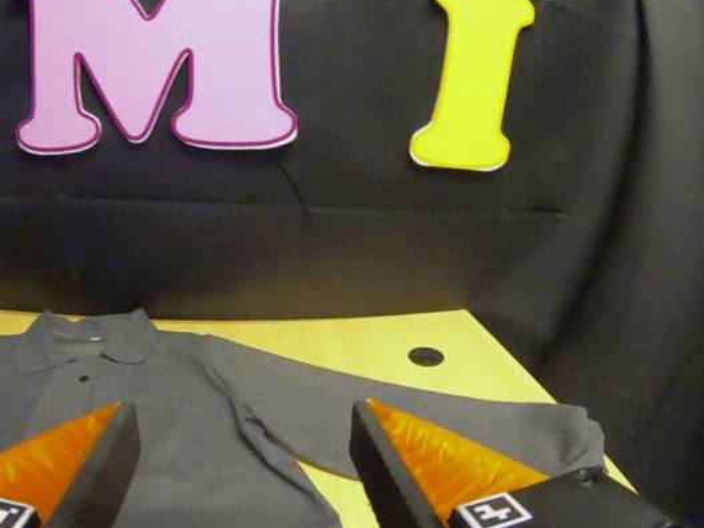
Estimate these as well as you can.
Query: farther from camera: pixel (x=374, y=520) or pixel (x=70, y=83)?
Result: pixel (x=70, y=83)
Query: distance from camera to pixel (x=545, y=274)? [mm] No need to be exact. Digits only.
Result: 824
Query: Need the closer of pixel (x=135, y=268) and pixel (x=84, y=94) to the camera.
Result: pixel (x=84, y=94)
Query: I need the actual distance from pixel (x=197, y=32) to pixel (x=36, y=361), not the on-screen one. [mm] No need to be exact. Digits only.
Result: 572
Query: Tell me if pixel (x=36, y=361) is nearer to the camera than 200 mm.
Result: no
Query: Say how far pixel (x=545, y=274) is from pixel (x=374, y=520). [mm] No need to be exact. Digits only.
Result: 645
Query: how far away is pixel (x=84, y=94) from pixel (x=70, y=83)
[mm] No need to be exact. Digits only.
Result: 27
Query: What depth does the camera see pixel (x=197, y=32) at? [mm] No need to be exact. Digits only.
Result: 432
